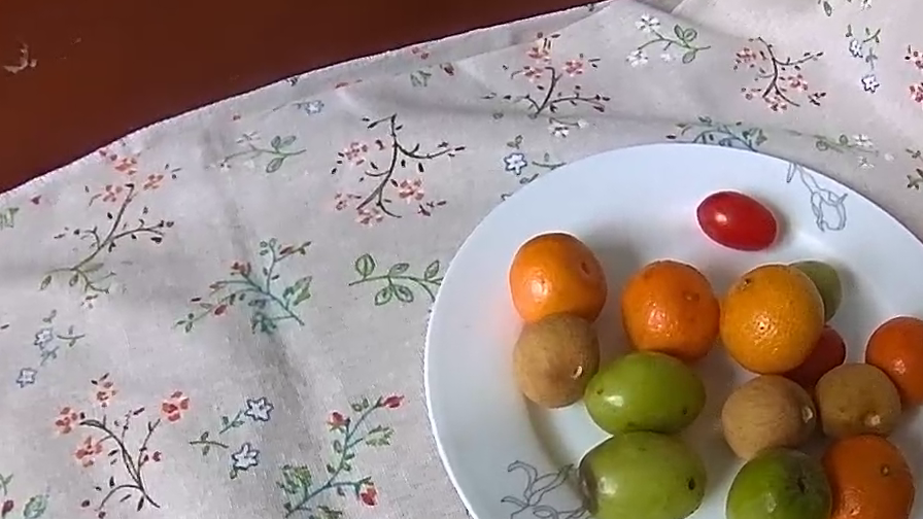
<question>If the robot picked up the tomato at column 733, row 218, which way would it have to carry it in the image to reach the kiwi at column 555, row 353, down or up?</question>
<answer>down</answer>
<question>Image-space vertical direction needed to move the tomato at column 733, row 218 onto the white plate at column 510, row 455: up or down?</question>
<answer>down</answer>
<question>The tomato at column 733, row 218 is fixed in place; which horizontal direction should the white plate at column 510, row 455 be shifted to reach it?</question>
<answer>right</answer>
<question>Is the kiwi too wide relative to a 0.4 inches gripper opening? True or false?</question>
<answer>true</answer>
<question>In the photo, is the kiwi right or left of the tomato at column 733, row 218?</question>
<answer>left</answer>
